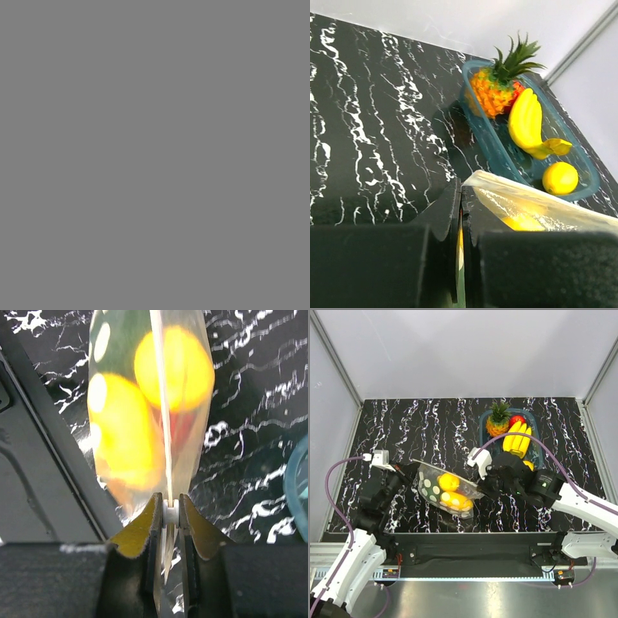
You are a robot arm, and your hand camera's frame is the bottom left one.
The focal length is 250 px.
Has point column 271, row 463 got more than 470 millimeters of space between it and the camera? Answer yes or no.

No.

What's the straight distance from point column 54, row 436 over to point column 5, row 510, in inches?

5.0 inches.

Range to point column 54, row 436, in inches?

15.0 inches.

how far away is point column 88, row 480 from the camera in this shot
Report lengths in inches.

14.7 inches.

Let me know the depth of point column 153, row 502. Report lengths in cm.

12.7 centimeters.

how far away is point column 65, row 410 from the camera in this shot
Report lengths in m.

0.379 meters.

